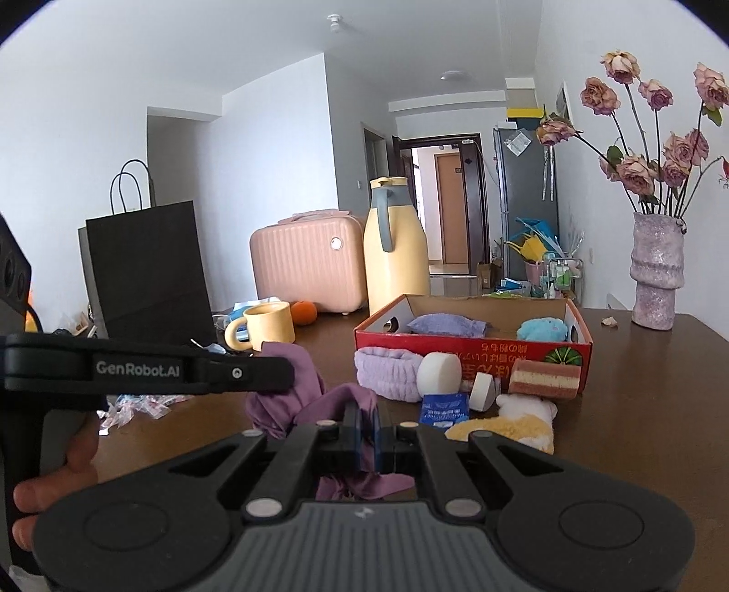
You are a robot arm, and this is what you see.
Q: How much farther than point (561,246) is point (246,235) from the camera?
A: about 0.85 m
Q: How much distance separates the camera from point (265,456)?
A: about 0.09 m
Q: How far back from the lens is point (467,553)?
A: about 0.05 m
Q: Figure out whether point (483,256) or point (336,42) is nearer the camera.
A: point (336,42)
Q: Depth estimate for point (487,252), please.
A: about 4.60 m
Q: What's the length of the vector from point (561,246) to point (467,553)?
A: about 3.17 m
